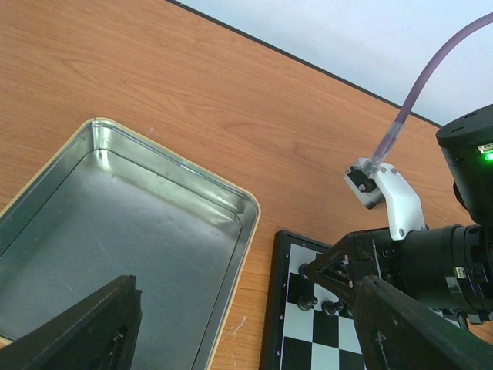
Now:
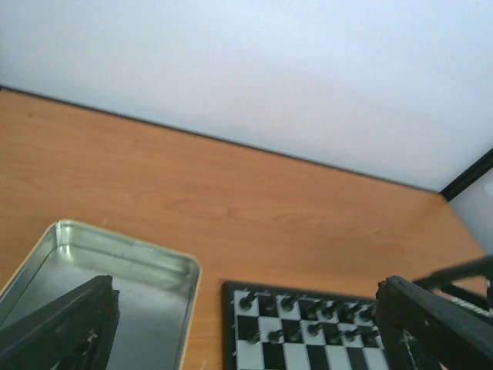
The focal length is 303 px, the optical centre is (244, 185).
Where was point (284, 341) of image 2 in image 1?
[339, 315]
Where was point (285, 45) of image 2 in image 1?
out of view
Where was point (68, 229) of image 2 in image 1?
[106, 131]
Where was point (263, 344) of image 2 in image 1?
[315, 313]
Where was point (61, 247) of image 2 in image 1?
[98, 151]
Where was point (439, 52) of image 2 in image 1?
out of view
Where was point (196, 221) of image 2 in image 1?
[255, 151]
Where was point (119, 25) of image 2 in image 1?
out of view
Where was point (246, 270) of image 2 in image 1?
[305, 221]
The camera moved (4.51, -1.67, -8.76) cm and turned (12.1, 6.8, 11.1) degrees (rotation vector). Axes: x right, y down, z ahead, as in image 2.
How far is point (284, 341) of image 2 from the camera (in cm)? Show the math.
Match in image 1: (339, 315)
Lens distortion: small
Without the rotation = (339, 315) rotated by (-12.1, -6.8, -11.1) degrees = (341, 372)
Parallax in x = 341 - 284 = 57 px
Pixels from centre = 341 - 244 = 97 px
Depth = (focal length × move right - pixels from centre × move ahead) / parallax = (303 × 4.51 - 97 × (-8.76)) / 57 = (1366.53 - (-849.72)) / 57 = 2216.25 / 57 = 38.9 cm
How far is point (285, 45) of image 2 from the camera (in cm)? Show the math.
Match in image 1: out of view, so can't triangulate
Depth by eye ≈ 57.3 cm
